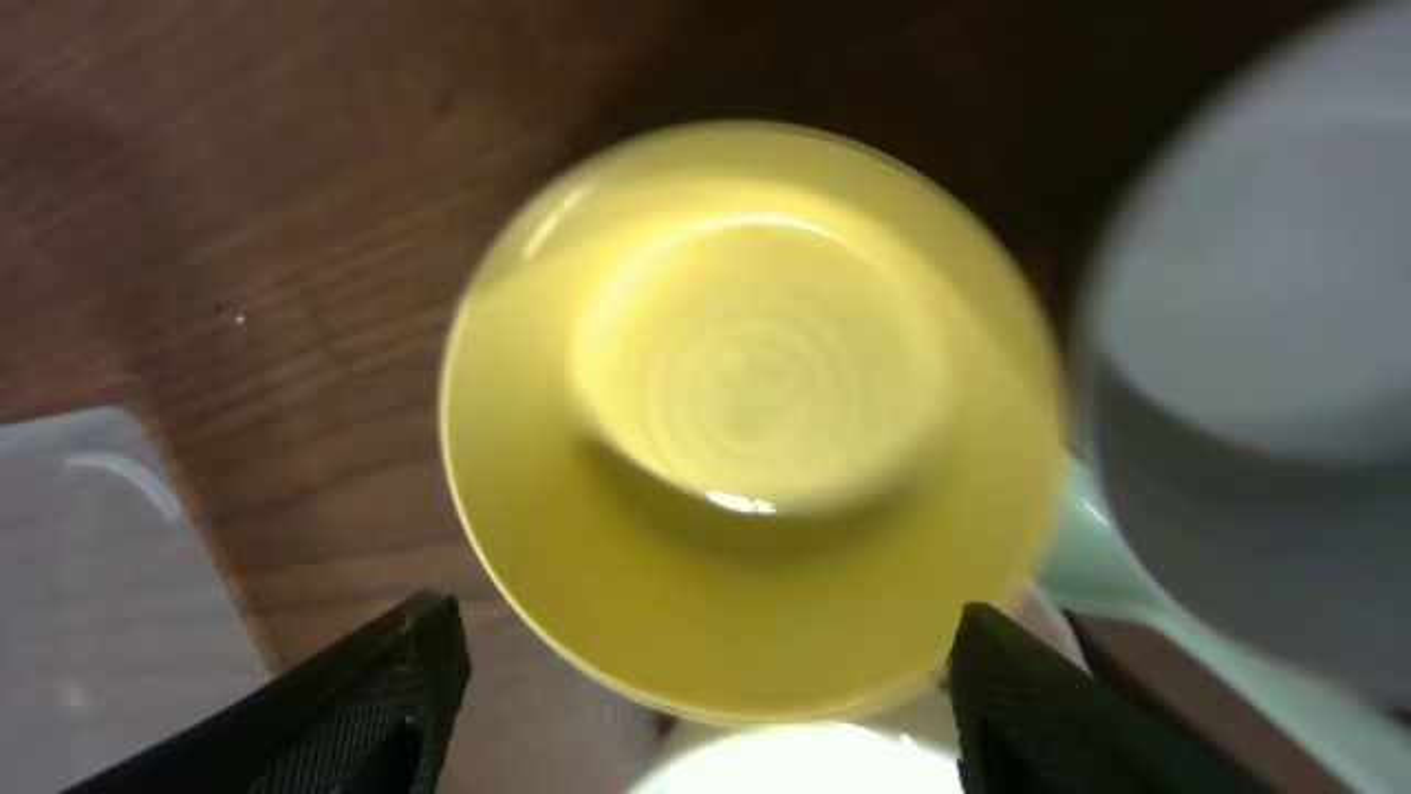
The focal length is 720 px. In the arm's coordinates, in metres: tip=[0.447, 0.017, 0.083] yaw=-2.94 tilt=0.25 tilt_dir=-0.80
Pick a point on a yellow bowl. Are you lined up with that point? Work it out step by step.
Yellow bowl: at (752, 411)
Where the gripper would land: (749, 457)
Error right in the image ≈ 0.000 m
Error up in the image ≈ 0.012 m
Image right, in the arm's axes = (cos(yaw), sin(yaw)) = (cos(-2.94), sin(-2.94)) = (-0.980, -0.200)
Image up, in the arm's axes = (-sin(yaw), cos(yaw)) = (0.200, -0.980)
Move = error right * image right + error up * image up = 0.000 * (-0.980, -0.200) + 0.012 * (0.200, -0.980) = (0.002, -0.012) m
Target = tip + move = (0.447, 0.017) + (0.002, -0.012) = (0.449, 0.005) m
Length of the move = sqrt(0.002^2 + (-0.012)^2) = 0.012 m
Lined up (within 0.02 m)? 0.012 < 0.02, so yes
